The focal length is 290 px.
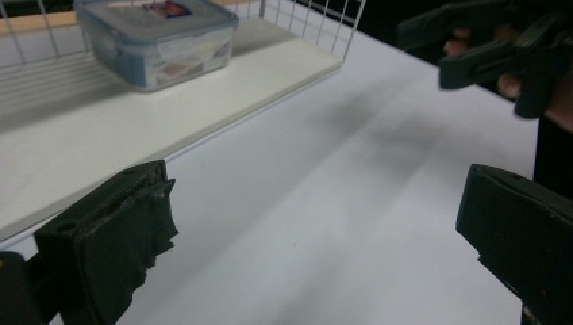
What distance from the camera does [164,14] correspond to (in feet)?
0.859

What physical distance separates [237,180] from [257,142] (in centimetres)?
5.0

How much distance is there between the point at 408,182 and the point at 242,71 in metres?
0.207

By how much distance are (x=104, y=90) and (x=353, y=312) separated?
259 mm

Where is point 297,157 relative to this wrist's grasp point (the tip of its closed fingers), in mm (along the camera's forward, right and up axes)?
(146, 0, 12)

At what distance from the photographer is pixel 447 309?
186 mm

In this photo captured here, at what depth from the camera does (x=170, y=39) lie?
0.238 meters

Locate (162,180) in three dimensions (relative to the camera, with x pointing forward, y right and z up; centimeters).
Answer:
(8.1, -3.4, -0.5)

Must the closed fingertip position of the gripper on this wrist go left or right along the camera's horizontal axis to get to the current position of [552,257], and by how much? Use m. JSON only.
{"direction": "right", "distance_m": 0.049}

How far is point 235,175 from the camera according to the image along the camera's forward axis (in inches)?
9.07

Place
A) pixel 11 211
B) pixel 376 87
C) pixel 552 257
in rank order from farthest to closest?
1. pixel 376 87
2. pixel 11 211
3. pixel 552 257

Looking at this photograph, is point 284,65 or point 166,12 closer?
point 166,12

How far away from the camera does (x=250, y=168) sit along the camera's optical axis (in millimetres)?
239

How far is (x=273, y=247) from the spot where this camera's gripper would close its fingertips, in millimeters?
95

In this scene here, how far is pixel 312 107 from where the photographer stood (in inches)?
12.74

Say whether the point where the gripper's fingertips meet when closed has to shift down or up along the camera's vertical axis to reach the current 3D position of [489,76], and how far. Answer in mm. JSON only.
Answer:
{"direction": "up", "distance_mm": 65}

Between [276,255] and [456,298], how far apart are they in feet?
0.403

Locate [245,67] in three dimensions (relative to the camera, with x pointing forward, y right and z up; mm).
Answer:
(330, -47, 108)

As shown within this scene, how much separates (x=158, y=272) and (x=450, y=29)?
11.48 inches

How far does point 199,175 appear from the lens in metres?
0.223

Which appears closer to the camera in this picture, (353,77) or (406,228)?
(406,228)

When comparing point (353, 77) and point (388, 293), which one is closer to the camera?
point (388, 293)

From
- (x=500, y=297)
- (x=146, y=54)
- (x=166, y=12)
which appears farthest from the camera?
(x=166, y=12)

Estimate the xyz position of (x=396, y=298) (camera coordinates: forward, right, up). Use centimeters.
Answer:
(18.5, 7.0, -8.6)

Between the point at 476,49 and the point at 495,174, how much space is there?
15.0 centimetres

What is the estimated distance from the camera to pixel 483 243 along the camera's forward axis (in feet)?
0.267

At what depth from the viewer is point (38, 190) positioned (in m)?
0.172
